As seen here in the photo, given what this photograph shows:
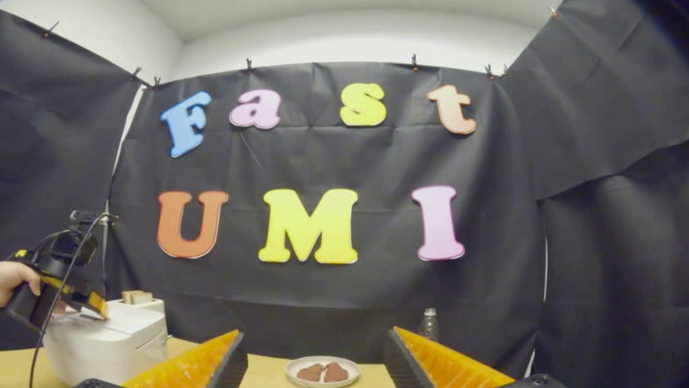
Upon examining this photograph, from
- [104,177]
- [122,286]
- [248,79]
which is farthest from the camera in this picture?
[248,79]

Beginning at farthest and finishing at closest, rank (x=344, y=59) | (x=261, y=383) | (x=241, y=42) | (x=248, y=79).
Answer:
(x=241, y=42) > (x=344, y=59) > (x=248, y=79) > (x=261, y=383)

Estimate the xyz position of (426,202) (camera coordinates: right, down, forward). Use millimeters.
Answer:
(306, 32, 1022)

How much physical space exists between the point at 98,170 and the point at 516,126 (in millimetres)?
1946

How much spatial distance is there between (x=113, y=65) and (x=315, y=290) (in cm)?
165.1

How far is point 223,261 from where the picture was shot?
949 mm

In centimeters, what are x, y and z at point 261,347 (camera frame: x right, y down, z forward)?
(-28.9, 63.0, 84.5)

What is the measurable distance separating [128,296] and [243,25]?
7.688 ft

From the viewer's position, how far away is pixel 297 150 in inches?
44.39

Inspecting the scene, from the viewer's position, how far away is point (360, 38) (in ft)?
5.082

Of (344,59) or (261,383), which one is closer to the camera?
(261,383)

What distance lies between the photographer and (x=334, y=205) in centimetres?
104.6

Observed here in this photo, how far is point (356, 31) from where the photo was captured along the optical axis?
1.580m

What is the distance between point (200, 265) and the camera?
926mm

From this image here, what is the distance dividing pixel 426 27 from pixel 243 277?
201.8 centimetres

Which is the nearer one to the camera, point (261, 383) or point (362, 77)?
point (261, 383)

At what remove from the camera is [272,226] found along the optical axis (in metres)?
1.017

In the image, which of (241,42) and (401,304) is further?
(241,42)

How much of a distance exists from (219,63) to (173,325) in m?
1.829

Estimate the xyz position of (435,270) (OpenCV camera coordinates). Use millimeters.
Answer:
(328, 298, 930)

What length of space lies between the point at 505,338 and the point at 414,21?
214.8 centimetres

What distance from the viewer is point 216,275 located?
3.044 feet

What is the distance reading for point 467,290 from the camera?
89.6cm
